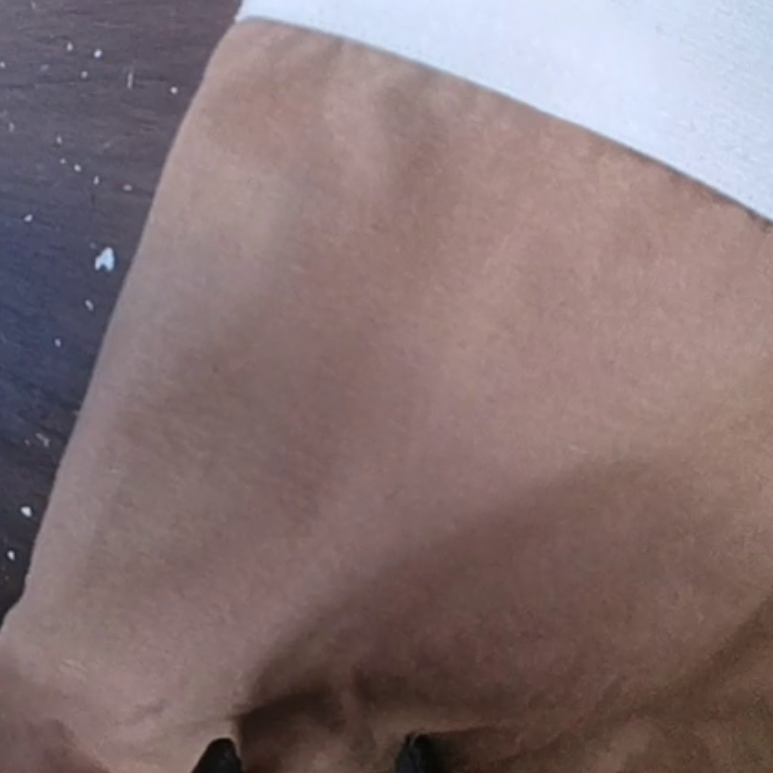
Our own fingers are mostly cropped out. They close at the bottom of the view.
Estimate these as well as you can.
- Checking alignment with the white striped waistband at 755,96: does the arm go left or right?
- Right, that's it.
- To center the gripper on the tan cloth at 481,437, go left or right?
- Right, that's it.
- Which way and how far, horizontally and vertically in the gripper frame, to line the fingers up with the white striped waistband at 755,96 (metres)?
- It's 0.058 m to the right and 0.104 m up.
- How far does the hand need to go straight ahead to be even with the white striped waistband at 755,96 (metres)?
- I'd say 0.009 m.
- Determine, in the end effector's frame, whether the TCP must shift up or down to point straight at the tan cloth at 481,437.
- In the tool frame, the vertical direction toward the tan cloth at 481,437 is up.
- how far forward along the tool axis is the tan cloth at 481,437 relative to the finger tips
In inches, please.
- 0.4 in along the approach axis.
